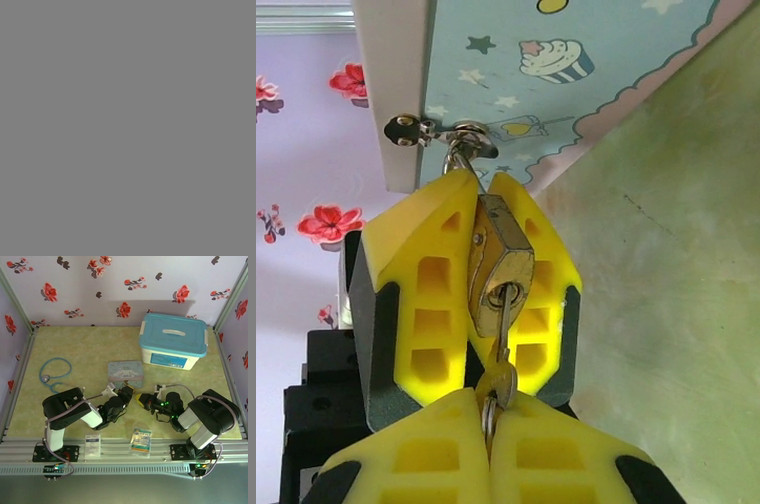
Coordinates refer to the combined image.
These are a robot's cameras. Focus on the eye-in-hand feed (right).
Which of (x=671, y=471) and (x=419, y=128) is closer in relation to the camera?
(x=419, y=128)

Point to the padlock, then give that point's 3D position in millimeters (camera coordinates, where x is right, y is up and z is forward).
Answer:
(501, 259), at (-2, -2, 95)

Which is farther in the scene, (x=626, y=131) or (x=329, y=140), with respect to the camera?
(x=329, y=140)

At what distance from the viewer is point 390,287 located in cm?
9.9

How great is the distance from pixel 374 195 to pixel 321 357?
647 millimetres

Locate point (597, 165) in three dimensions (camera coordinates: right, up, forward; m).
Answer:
(0.043, 0.042, 0.200)

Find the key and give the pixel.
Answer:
[501,362]

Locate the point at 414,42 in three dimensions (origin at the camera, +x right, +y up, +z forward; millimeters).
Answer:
(-21, 48, 92)

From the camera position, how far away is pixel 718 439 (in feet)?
0.457

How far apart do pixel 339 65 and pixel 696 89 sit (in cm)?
78.1

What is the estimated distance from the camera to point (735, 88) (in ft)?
0.386

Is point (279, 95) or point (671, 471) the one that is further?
point (279, 95)

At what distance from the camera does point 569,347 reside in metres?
0.126

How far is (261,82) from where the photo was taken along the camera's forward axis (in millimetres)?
714

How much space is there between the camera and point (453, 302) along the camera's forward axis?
0.107m

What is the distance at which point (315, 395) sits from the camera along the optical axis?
0.131 metres

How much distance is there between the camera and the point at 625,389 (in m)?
0.197

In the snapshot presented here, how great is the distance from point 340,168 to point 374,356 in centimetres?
71.7

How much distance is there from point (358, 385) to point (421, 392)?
0.045 m
